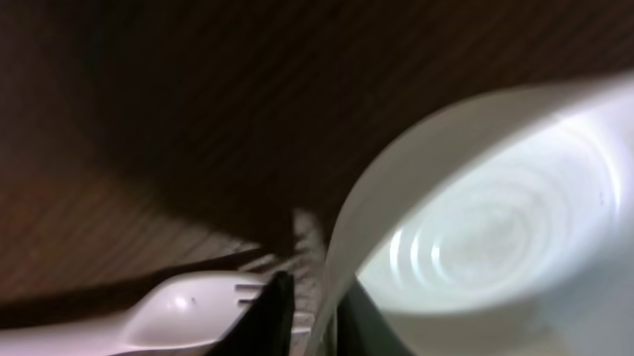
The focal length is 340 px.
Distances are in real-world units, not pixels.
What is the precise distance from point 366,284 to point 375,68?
0.208 feet

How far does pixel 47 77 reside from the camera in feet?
0.265

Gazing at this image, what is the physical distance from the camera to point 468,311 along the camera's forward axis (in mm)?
115

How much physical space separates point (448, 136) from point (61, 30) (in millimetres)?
100

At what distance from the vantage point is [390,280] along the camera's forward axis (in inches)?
4.12

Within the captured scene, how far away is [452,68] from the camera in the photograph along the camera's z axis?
0.289 feet

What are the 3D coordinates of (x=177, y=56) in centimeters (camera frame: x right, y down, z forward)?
(-3.4, -3.0, 8.1)

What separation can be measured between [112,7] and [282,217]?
6.8cm

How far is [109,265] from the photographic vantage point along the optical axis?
0.103m

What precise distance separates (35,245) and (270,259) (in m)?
0.070

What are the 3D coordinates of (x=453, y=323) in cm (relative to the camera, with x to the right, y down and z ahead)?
(4.7, 5.0, 11.5)

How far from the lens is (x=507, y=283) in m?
0.112

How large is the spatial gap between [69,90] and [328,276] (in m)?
0.089

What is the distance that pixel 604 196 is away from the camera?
0.331ft

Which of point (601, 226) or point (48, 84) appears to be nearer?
point (48, 84)

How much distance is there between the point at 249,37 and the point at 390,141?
0.046 metres

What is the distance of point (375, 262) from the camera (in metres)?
0.101

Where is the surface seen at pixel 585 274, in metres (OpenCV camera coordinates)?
(0.090, 0.032, 0.112)

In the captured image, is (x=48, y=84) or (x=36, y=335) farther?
(x=36, y=335)

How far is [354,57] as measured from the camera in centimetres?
8.5
